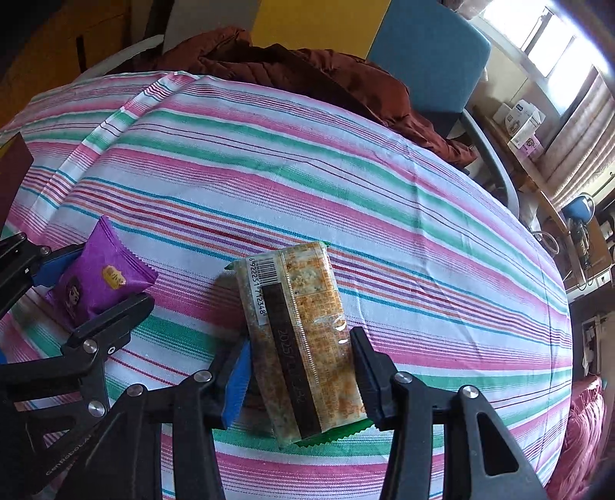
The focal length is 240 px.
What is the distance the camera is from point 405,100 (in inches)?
12.25

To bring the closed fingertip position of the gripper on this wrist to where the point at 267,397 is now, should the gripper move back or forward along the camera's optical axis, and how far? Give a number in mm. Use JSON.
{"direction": "back", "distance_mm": 31}

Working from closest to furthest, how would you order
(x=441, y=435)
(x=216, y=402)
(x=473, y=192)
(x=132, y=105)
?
1. (x=216, y=402)
2. (x=441, y=435)
3. (x=132, y=105)
4. (x=473, y=192)

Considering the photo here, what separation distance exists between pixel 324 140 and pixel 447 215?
0.498 ft

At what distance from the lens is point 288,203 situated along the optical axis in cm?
16.6

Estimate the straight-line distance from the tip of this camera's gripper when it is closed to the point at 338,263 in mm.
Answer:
54

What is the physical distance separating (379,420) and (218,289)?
0.11m

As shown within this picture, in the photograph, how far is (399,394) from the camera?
71mm

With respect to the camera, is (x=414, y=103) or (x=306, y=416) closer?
(x=306, y=416)

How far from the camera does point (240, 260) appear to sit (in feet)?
0.39

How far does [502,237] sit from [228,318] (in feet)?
1.15

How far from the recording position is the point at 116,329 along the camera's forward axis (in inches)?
3.30

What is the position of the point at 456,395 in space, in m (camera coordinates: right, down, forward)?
(0.058, 0.048, 0.066)

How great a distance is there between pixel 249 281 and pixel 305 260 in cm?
3.1

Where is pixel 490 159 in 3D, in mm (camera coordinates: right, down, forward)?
(493, -287, 421)

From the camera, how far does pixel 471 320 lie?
170 mm

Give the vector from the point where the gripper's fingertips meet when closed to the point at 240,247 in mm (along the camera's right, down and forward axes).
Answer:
(-40, -50, 14)

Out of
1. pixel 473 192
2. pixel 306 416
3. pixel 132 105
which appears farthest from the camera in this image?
pixel 473 192

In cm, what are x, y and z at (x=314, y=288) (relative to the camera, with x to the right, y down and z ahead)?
(0.6, 1.0, 11.7)

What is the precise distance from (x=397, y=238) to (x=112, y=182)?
0.24m

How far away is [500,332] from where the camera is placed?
174 millimetres

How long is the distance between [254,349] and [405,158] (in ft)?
0.84

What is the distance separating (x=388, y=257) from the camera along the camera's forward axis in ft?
0.56

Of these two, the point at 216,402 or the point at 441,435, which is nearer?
the point at 216,402

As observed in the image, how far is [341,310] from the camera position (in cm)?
11.5

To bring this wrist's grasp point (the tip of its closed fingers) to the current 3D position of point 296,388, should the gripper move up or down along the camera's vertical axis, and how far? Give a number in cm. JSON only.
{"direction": "down", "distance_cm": 1.8}

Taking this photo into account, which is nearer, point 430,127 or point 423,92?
point 430,127
